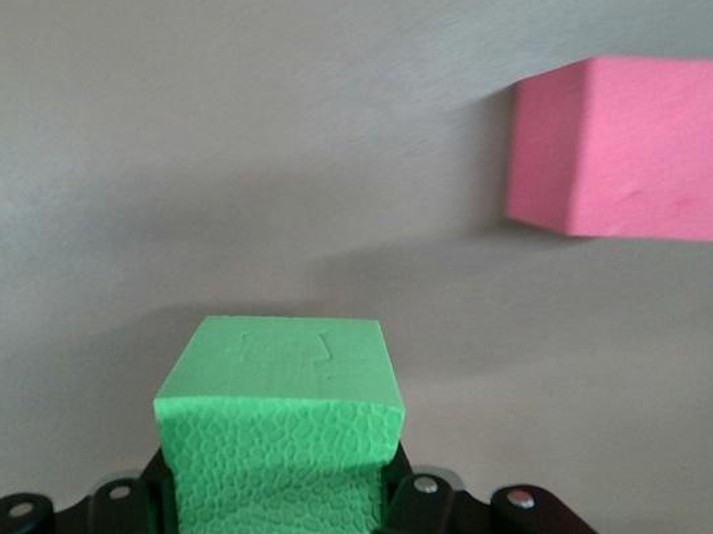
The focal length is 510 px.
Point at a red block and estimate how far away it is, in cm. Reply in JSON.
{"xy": [626, 152], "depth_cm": 17.3}
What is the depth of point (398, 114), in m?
0.226
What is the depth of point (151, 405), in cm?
25.2
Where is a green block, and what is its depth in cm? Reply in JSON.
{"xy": [281, 442], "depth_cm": 12.0}
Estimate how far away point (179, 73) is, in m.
0.222
